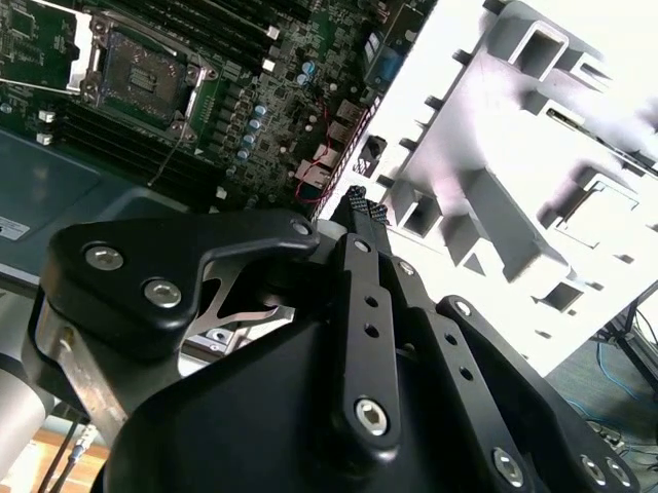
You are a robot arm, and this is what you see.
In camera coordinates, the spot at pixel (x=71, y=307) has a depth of 2.7 inches.
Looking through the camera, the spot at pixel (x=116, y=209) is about 13.0 inches away.
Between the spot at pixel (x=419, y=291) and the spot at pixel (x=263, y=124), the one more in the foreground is the spot at pixel (x=419, y=291).
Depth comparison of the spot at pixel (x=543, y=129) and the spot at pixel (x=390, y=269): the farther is the spot at pixel (x=543, y=129).
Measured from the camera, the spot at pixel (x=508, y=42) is 11.3 inches away.
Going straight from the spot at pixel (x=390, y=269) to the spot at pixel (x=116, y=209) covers 11.1 inches.
